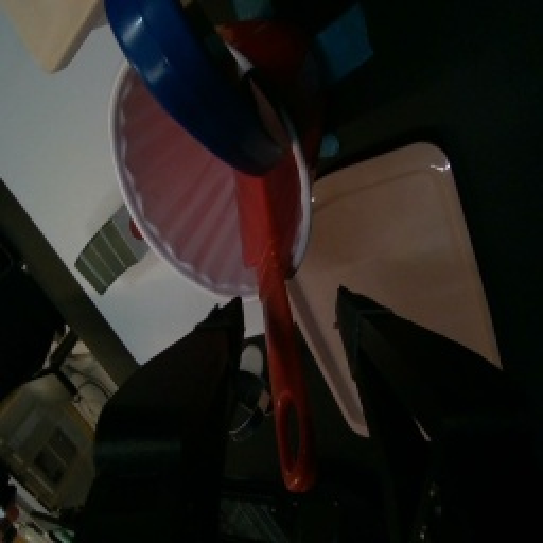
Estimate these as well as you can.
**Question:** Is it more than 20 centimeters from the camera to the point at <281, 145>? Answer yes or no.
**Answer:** No

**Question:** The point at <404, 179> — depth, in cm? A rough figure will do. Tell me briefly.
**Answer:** The camera is 23 centimeters from the point at <404, 179>.

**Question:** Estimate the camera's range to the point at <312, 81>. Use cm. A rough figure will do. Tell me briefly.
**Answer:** It's roughly 18 centimeters from the lens.

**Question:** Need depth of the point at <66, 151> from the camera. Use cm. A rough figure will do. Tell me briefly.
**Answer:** Estimated at 33 centimeters.

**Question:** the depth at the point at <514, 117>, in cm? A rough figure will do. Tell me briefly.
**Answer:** It's roughly 19 centimeters from the lens.

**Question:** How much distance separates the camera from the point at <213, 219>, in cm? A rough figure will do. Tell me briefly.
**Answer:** I'd estimate 20 centimeters.

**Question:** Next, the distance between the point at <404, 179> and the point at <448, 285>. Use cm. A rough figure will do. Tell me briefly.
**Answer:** It comes to 8 centimeters.

